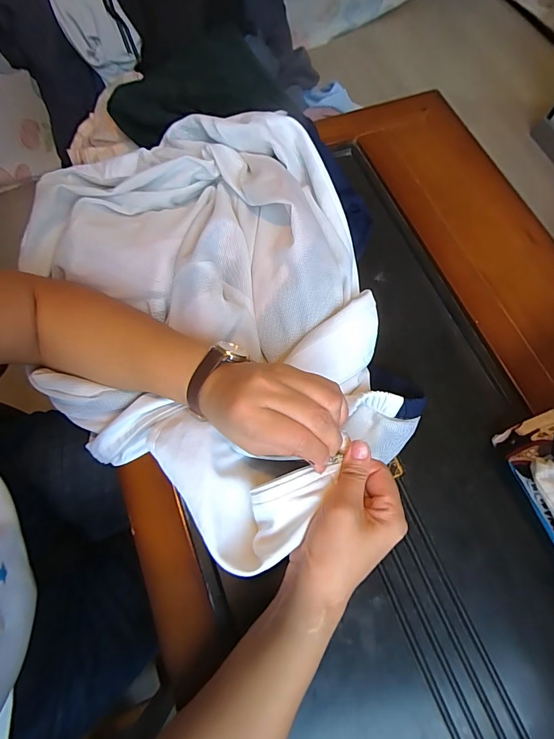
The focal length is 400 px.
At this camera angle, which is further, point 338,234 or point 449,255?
point 449,255

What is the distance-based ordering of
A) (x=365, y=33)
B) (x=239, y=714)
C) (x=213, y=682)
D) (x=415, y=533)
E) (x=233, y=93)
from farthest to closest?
(x=365, y=33)
(x=233, y=93)
(x=415, y=533)
(x=213, y=682)
(x=239, y=714)

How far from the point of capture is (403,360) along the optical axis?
1.490 ft

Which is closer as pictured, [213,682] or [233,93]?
[213,682]

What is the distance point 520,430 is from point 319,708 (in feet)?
1.044

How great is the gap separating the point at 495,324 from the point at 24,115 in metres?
1.669

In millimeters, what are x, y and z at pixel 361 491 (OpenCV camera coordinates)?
(64, 92, 295)

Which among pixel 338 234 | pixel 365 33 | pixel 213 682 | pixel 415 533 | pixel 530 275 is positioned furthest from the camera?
pixel 365 33

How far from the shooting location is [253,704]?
0.258 meters

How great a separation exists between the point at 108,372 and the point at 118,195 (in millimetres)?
209

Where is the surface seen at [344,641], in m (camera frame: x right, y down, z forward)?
(0.061, 0.245, 0.351)

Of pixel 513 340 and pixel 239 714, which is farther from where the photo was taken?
pixel 513 340

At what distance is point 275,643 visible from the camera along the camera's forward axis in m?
0.273

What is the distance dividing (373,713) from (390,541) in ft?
0.576

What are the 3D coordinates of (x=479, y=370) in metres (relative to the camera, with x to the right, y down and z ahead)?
(0.233, 0.002, 0.451)

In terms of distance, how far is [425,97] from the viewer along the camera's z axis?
0.609 metres

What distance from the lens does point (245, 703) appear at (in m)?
0.261

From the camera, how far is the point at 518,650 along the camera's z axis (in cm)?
36.0

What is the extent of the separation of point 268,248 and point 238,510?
0.267 m

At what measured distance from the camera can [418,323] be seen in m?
0.471

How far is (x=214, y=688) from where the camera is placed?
0.942 ft

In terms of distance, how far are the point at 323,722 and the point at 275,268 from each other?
0.415 metres

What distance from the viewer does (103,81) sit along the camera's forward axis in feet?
2.151
